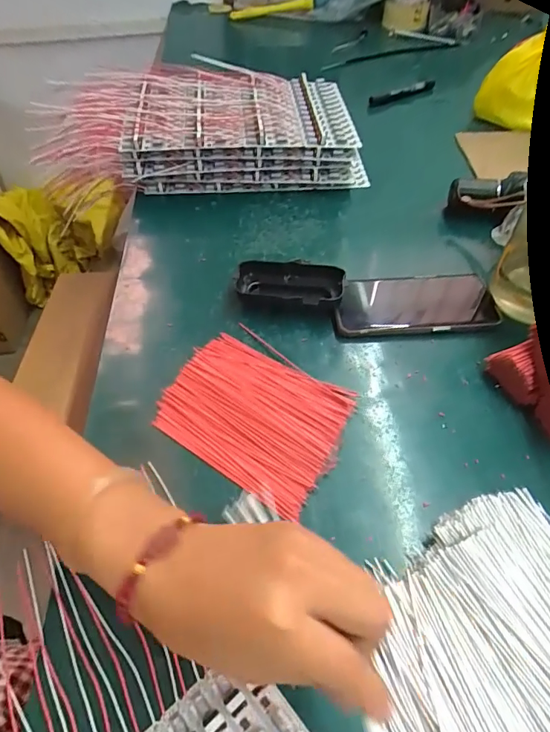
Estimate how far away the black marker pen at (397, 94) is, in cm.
75.3
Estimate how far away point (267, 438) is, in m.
0.38
